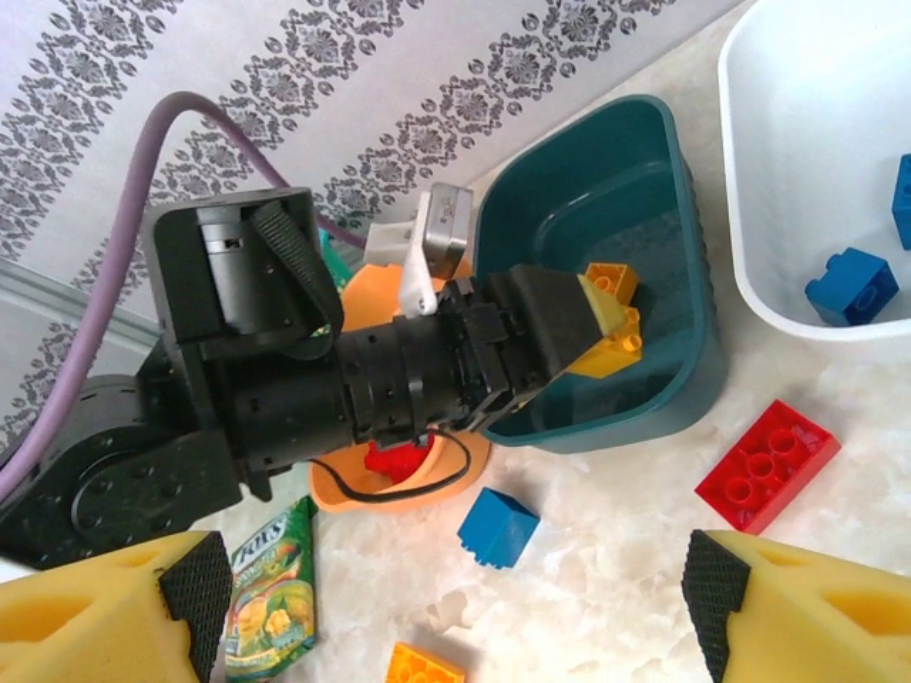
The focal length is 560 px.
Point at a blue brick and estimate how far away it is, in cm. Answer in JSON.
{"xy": [497, 527], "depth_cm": 36.3}
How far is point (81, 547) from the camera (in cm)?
19.8
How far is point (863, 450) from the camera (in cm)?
26.9
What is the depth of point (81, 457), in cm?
19.4
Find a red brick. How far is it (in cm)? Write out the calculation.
Location: (769, 463)
Endpoints: (722, 517), (811, 421)
Apparent size = √((811 - 722)² + (517 - 421)²) = 131 px
Actual size ≈ 6.4 cm
Distance = focal length × actual size / apparent size = 560 × 6.4 / 131 = 27.4 cm
